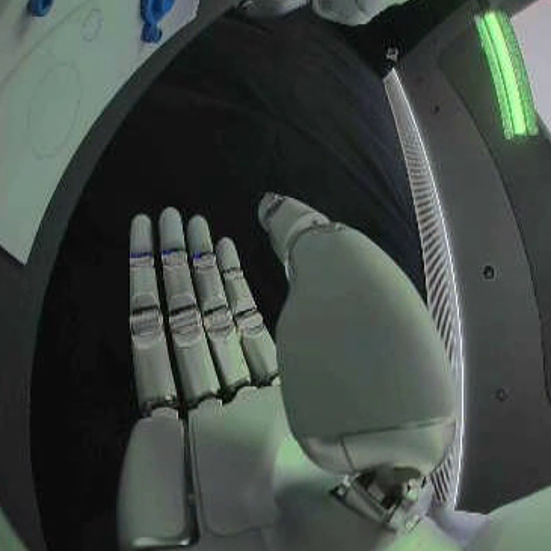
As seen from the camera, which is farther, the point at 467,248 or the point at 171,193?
the point at 467,248

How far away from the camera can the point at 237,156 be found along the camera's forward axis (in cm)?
60.9

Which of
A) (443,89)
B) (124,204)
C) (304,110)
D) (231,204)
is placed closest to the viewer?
(124,204)

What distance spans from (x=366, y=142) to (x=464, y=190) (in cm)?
78.8

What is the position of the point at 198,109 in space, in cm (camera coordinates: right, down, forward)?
(-26.4, -43.6, 56.7)

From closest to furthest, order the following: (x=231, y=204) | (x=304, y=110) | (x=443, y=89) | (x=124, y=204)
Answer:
(x=124, y=204)
(x=231, y=204)
(x=304, y=110)
(x=443, y=89)

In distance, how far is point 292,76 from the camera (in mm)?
850

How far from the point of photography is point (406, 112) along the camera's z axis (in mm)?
1494

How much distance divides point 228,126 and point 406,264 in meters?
1.044

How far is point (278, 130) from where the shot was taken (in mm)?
716

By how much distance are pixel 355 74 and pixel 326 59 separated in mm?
391

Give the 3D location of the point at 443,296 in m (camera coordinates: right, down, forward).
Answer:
(1.012, 0.114, 0.979)

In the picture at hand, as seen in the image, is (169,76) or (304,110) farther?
(304,110)

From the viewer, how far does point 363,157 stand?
3.264 ft

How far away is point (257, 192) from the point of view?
24.38 inches

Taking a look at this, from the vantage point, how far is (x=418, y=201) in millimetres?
1215

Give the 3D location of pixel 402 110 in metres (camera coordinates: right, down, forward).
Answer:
(1.242, -1.313, 1.518)

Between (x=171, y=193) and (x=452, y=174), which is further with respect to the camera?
(x=452, y=174)

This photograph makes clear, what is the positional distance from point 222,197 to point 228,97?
35.3 centimetres

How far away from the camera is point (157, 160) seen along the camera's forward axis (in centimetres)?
48.3

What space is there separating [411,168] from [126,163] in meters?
1.776

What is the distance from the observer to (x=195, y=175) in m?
0.531

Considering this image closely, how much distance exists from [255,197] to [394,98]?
2.092 m
